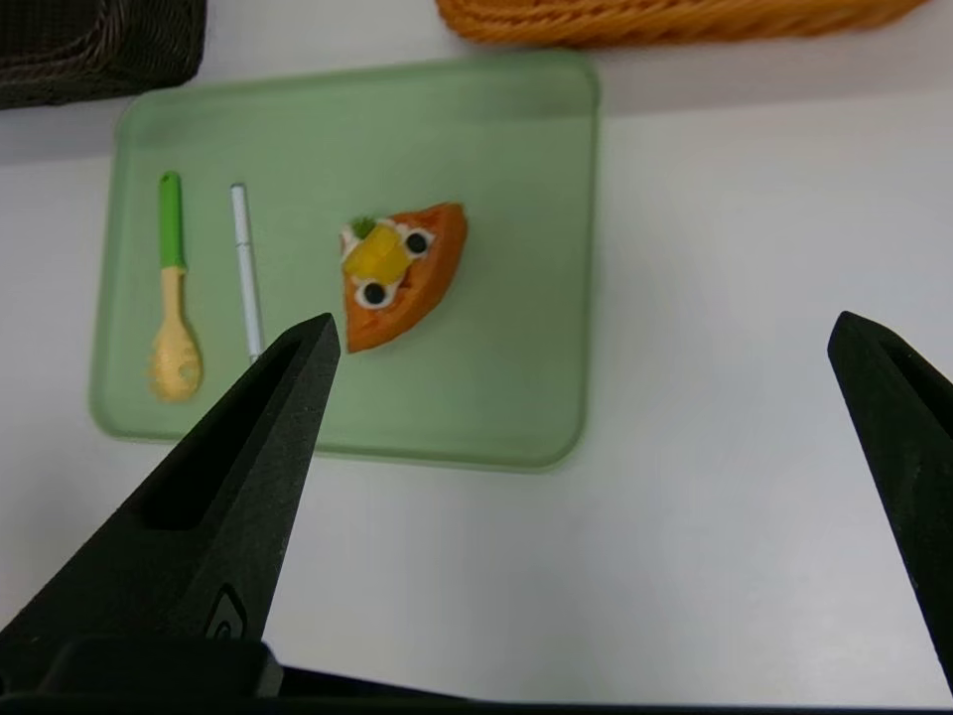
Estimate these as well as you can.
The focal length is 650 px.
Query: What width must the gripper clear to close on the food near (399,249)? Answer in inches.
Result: ~2.6 inches
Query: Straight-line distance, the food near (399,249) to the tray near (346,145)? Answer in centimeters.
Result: ~12.8 centimeters
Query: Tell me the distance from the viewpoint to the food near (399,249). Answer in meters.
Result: ~0.378 meters
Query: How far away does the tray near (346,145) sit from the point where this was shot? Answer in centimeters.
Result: ~45.5 centimeters
